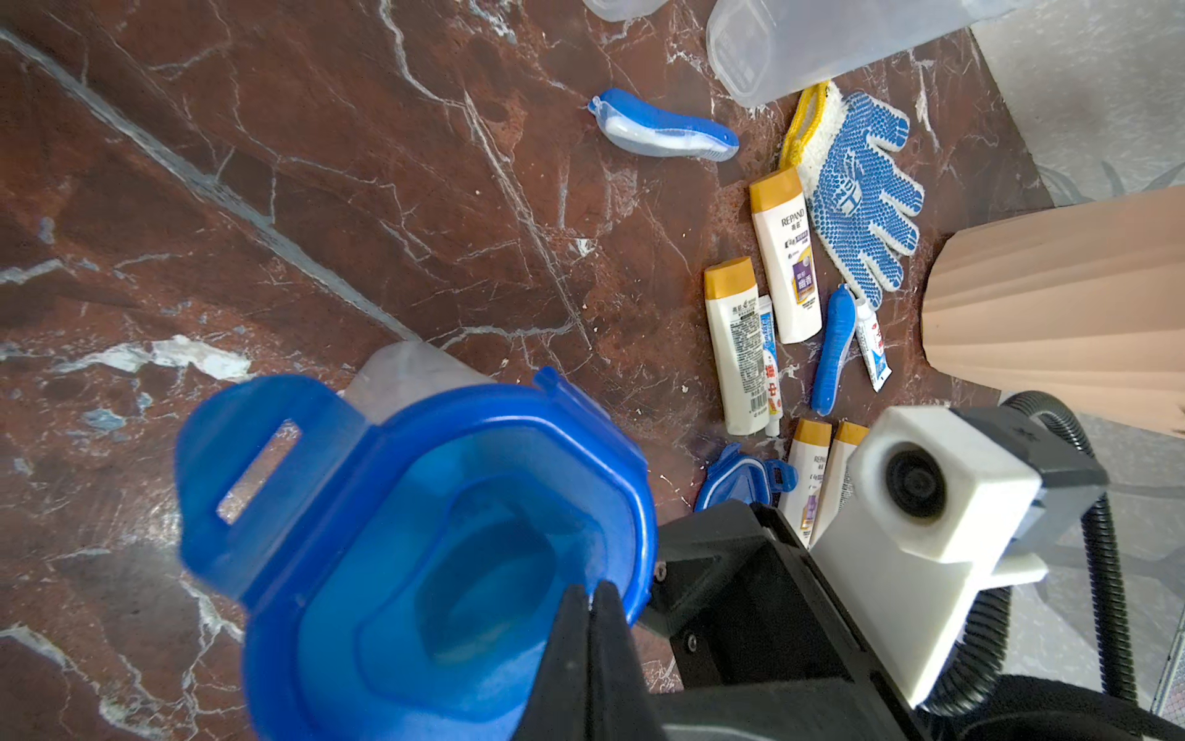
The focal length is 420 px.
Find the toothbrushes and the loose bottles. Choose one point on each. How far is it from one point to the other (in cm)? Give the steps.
Toothbrushes: at (833, 349), depth ≈ 36.9 cm
Loose bottles: at (786, 257), depth ≈ 30.1 cm
Gap in the image plane ≈ 9.5 cm
Depth gap = 36.9 − 30.1 = 6.8 cm
Straight-line distance = √(gap in the image plane² + depth gap²) = √(9.5² + 6.8²) = 11.7 cm
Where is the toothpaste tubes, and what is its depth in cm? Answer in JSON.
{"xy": [873, 342], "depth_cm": 39.4}
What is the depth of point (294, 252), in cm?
17.9
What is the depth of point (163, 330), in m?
0.162
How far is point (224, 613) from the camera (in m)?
0.186
